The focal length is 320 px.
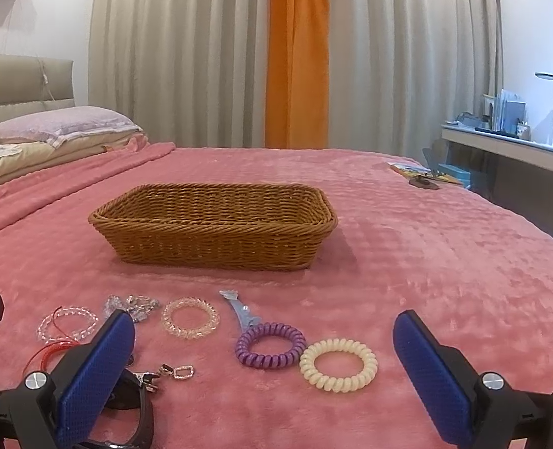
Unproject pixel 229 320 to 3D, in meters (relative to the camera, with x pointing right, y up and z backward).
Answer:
(-0.041, -0.084, -0.265)

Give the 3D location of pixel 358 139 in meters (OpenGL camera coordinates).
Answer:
(0.566, 0.583, -2.068)

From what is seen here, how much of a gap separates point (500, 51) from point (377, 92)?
1.153 m

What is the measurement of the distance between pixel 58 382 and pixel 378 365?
0.211 m

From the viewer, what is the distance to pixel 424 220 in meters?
0.536

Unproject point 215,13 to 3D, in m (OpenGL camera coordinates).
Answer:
(-0.402, 1.451, -1.783)

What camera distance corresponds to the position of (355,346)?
22.4 centimetres

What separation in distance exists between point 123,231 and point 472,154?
2384mm

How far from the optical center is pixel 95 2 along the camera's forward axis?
174.7 centimetres

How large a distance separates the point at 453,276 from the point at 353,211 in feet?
0.832

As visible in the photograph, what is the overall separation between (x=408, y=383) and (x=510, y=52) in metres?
2.583

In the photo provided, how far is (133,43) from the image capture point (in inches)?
74.12

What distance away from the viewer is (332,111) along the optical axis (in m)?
2.025

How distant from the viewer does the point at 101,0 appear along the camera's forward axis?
174.1cm

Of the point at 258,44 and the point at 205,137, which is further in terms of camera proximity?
the point at 205,137

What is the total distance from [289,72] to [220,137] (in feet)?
2.125

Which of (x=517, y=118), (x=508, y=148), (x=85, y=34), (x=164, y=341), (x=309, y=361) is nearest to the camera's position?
(x=309, y=361)

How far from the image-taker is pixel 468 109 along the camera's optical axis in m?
1.901

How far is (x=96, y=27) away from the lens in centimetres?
182.4

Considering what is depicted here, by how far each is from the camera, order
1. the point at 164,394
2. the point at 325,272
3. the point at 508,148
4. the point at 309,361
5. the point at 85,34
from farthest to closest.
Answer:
1. the point at 85,34
2. the point at 508,148
3. the point at 325,272
4. the point at 309,361
5. the point at 164,394

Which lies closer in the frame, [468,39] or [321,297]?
[321,297]

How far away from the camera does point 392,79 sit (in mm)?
1905

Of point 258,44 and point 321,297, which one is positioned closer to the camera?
point 321,297
